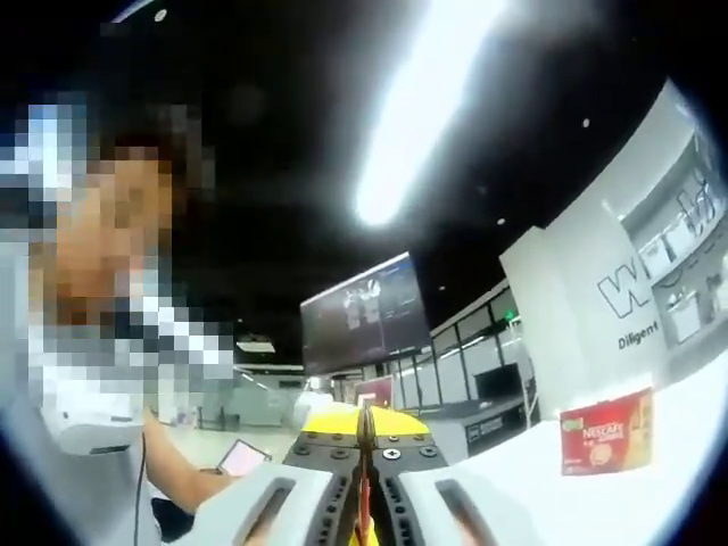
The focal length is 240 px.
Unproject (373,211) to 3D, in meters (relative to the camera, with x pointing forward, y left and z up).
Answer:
(2.043, -0.075, 0.731)

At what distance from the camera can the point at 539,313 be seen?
2.160 meters

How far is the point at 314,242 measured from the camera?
238.8 centimetres

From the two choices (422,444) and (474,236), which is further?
(474,236)

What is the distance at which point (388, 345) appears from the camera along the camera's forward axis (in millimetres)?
791

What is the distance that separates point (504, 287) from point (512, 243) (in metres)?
0.999

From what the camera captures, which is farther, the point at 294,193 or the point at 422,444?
the point at 294,193

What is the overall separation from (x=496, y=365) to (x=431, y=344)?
3.521 metres

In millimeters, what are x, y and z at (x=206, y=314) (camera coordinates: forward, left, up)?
(3298, 2577, -338)

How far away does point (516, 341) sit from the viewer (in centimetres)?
225.9

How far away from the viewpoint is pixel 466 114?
4.137 feet

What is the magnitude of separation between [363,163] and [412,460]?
192.5 centimetres

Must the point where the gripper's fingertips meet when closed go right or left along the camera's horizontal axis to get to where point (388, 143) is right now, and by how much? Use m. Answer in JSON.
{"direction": "right", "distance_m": 0.148}

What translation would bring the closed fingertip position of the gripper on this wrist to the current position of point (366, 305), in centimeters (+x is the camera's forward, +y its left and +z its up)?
(76.0, 0.5, 1.2)

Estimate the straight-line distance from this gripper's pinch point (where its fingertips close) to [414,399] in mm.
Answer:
5349

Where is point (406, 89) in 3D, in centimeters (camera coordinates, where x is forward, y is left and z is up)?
(106.3, -25.4, 125.4)

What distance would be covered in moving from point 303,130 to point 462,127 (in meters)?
1.159

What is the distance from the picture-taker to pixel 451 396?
171.72 inches

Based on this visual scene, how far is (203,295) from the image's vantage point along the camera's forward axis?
287.3 cm

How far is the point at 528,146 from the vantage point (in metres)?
1.412

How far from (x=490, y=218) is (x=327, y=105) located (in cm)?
193.0

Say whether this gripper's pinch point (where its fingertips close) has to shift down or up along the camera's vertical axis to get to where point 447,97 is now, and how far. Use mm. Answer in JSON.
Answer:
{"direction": "up", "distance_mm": 1314}

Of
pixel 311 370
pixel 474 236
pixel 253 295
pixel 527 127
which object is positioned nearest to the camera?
pixel 311 370

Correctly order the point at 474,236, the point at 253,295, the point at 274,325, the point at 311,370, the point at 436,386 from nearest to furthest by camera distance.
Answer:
1. the point at 311,370
2. the point at 474,236
3. the point at 253,295
4. the point at 274,325
5. the point at 436,386

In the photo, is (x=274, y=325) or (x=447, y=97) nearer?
(x=447, y=97)

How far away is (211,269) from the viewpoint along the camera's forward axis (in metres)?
2.489

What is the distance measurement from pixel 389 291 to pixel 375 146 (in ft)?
4.231
